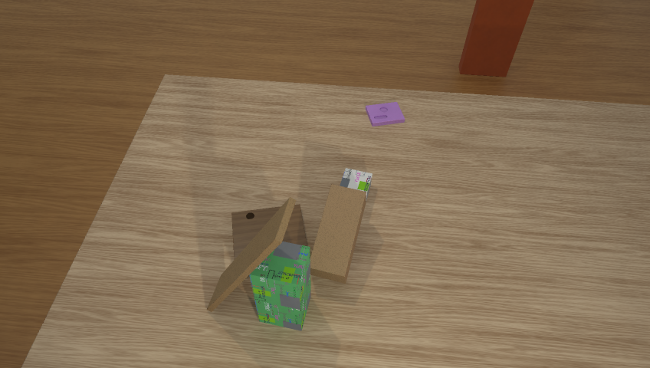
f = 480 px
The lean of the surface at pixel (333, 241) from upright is 72 deg.
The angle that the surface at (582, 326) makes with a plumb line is 90 deg.
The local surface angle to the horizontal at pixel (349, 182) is 0 deg.
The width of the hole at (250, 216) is 1.4cm.
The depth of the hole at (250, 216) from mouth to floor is 1.1cm.
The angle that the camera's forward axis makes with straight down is 40 deg.
